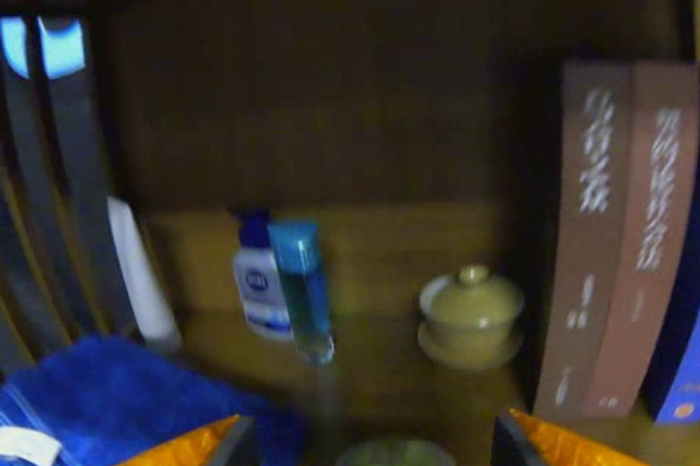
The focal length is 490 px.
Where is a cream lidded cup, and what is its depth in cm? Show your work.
Position in the image: (471, 316)
Edge pixels: (421, 316), (516, 320)
Span in the image = √((516 - 421)² + (320 - 316)²) = 95 px
True span ≈ 7.2 cm
Depth = focal length × true span / span in the image = 490 × 7.2 / 95 = 37.1 cm
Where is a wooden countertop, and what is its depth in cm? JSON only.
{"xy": [380, 378], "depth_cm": 37.0}
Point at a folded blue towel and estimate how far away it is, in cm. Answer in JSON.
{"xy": [110, 417], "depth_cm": 24.6}
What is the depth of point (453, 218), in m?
0.414
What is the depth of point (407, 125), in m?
0.386
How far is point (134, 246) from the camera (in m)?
0.367
